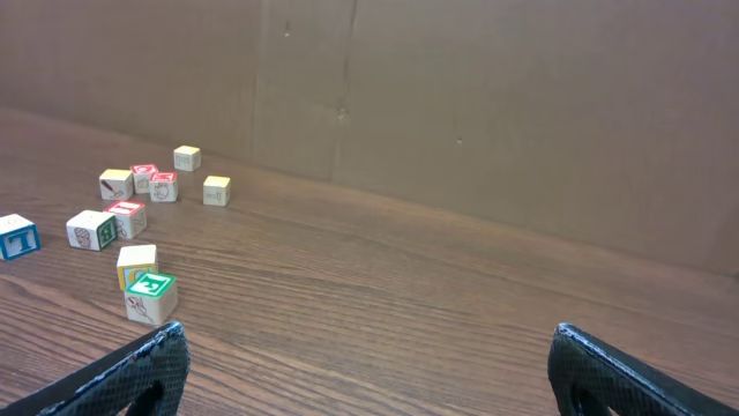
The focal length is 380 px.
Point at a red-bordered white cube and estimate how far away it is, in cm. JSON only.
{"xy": [129, 212], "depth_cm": 40.6}
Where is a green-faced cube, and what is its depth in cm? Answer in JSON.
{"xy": [150, 295], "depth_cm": 30.4}
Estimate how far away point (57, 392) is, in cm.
6.0
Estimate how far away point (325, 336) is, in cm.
33.5
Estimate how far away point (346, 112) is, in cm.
59.7
